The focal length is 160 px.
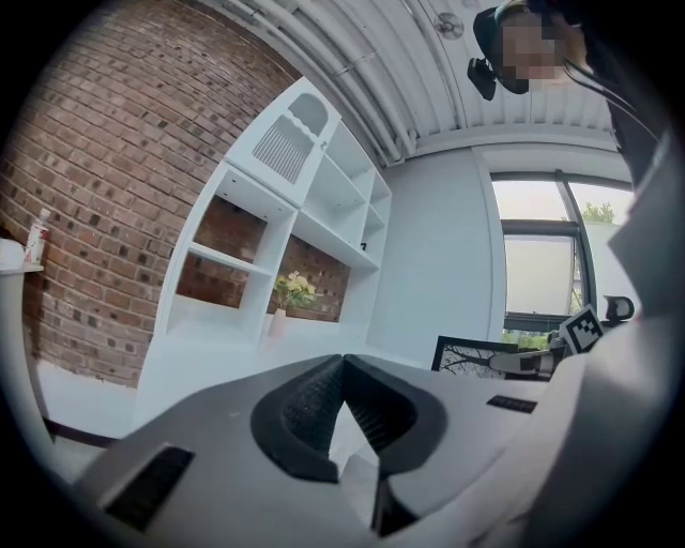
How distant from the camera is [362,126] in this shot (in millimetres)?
1172

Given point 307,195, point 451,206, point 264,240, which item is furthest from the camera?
point 451,206

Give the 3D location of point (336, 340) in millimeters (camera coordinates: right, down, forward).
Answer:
(-25, 398, 885)

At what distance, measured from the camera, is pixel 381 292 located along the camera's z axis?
4.416ft

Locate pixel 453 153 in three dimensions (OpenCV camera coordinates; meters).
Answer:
(1.187, -1.255, 1.268)

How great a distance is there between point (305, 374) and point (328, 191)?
3.145 feet

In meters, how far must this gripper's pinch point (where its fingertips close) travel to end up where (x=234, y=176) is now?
0.544

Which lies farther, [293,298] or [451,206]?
[451,206]

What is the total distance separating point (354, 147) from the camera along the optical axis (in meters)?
0.836

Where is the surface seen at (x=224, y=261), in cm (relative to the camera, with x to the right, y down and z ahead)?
(-35.4, -3.1, 42.7)

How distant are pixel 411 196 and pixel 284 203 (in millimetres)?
1394

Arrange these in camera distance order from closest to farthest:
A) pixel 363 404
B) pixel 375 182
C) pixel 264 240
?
pixel 363 404 < pixel 264 240 < pixel 375 182

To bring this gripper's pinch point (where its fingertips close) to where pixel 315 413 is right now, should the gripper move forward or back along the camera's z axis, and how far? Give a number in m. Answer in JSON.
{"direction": "back", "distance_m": 0.041}

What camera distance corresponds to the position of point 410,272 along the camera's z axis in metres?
1.246

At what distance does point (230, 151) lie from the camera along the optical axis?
33.8 cm

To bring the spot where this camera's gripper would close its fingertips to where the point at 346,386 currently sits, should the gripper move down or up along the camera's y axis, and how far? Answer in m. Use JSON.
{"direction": "down", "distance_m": 0.025}

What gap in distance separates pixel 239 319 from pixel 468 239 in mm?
1510

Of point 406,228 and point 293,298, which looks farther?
point 406,228

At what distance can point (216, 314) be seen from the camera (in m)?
0.524

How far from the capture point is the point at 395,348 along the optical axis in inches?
44.52

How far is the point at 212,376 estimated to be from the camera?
0.748ft

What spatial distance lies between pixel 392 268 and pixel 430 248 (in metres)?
0.358

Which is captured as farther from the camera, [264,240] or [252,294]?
[264,240]

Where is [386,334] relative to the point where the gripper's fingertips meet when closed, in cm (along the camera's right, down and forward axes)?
(35.7, 44.4, 109.5)

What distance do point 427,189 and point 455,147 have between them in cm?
63.1

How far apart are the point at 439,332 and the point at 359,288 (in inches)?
25.65

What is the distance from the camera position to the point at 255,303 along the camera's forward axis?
1.663ft
